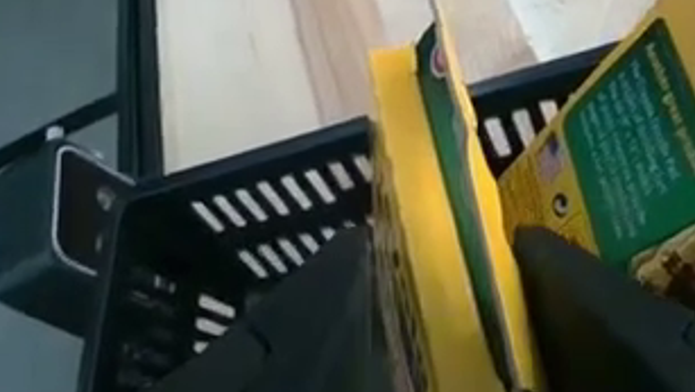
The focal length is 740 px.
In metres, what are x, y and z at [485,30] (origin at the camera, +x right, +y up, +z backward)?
(0.047, 0.057, -0.248)

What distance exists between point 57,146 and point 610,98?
0.17 m

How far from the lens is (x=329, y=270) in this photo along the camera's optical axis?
0.299 ft

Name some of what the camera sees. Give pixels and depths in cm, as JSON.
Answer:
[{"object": "black basket", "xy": [232, 223], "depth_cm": 21.1}]

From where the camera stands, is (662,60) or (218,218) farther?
(218,218)

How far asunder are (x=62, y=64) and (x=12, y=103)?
152 mm

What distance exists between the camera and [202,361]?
0.07 m

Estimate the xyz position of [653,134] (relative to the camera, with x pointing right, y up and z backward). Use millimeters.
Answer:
(52, 11, -124)

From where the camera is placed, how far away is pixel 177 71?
1.015ft

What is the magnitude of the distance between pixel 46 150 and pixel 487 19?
0.15 m

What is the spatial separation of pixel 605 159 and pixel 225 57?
0.20 m

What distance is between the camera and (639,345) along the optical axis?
0.235ft

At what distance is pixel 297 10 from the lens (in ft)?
0.97

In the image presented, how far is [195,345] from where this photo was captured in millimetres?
216

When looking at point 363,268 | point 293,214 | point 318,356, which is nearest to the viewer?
point 318,356

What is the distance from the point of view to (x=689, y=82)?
11.7 cm

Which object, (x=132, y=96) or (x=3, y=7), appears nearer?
(x=132, y=96)

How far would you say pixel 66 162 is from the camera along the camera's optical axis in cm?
23.2
